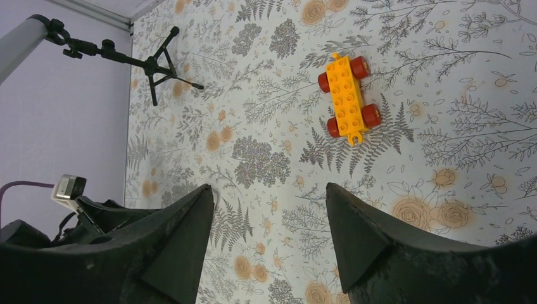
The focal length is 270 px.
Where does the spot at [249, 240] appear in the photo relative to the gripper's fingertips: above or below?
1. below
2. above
1. below
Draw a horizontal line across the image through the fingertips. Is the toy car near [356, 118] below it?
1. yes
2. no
2. no
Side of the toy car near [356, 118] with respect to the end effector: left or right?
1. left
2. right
2. right
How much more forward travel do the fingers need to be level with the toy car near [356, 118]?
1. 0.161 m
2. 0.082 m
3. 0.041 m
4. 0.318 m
1. 0.161 m
